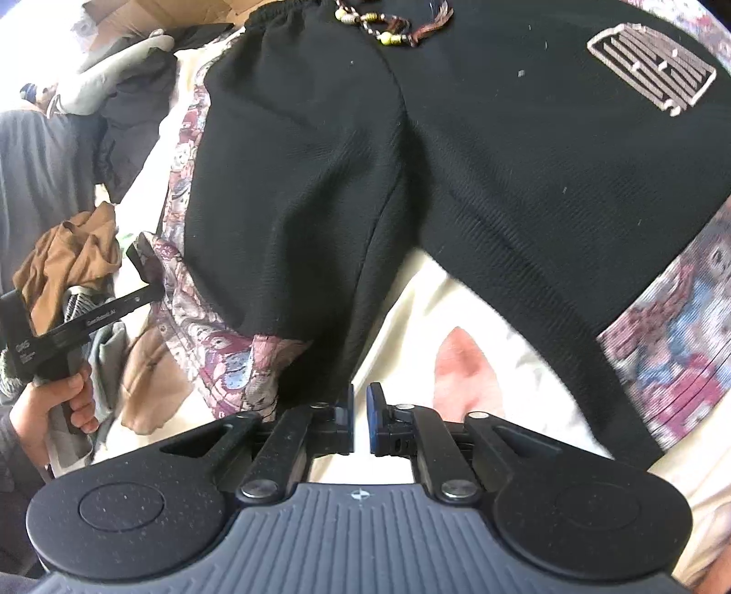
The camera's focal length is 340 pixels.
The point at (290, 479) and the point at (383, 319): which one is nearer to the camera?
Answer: the point at (290, 479)
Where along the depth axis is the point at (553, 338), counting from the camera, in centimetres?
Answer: 14.1 cm
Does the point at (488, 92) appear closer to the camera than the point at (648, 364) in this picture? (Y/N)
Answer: N
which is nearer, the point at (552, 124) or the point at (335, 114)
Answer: the point at (552, 124)
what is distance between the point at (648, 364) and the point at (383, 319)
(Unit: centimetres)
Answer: 14.6 cm
